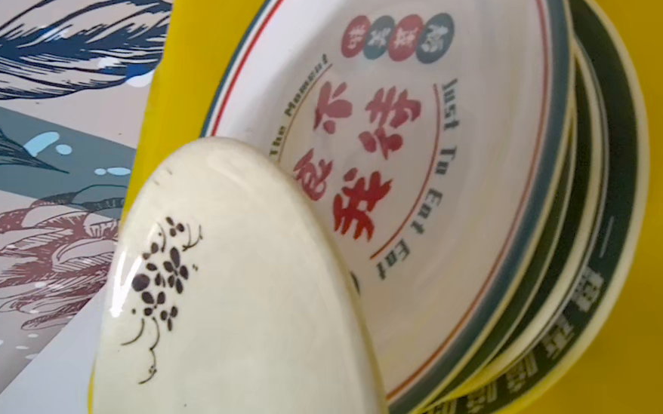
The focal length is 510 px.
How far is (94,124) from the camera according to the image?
1.251 feet

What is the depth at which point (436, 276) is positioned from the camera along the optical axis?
14.8 centimetres

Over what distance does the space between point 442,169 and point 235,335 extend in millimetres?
77

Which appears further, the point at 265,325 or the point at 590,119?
the point at 590,119

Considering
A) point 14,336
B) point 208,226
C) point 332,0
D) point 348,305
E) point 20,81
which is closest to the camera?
point 348,305

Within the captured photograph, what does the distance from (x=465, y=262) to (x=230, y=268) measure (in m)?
0.067

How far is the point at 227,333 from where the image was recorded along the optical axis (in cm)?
15.5

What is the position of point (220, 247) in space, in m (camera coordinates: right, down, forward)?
(-0.031, 0.011, 0.154)

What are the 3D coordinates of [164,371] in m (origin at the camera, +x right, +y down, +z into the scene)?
(-0.056, 0.052, 0.184)

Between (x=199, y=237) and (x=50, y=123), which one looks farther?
(x=50, y=123)

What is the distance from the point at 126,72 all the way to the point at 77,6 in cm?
5.2

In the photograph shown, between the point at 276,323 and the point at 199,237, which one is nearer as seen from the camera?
the point at 276,323

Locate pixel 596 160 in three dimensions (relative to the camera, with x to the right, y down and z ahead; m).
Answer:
(0.088, -0.015, 0.159)

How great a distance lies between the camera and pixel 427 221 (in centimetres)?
16.0

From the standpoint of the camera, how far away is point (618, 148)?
0.160 metres

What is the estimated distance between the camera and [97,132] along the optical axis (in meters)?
0.387

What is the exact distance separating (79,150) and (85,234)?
0.357ft

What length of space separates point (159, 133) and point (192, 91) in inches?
1.04

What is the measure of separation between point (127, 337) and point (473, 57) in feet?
0.506

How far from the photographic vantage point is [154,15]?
1.048ft

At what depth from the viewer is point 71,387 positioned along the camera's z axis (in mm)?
523

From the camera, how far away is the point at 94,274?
1.755ft

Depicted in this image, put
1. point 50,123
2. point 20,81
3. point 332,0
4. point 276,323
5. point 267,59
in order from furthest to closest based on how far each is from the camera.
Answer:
point 50,123 → point 20,81 → point 267,59 → point 332,0 → point 276,323
